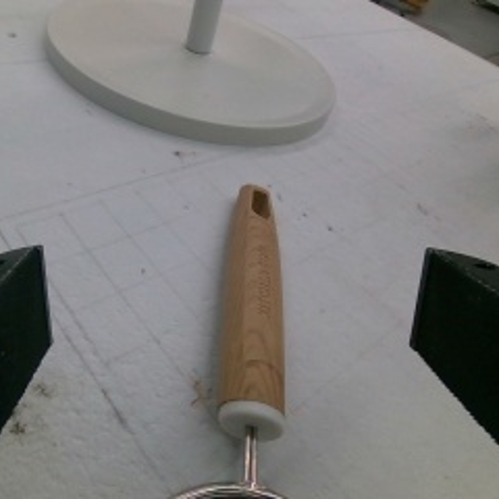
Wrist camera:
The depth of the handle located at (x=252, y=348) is 0.15 metres.
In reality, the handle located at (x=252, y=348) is 0.02 metres wide.
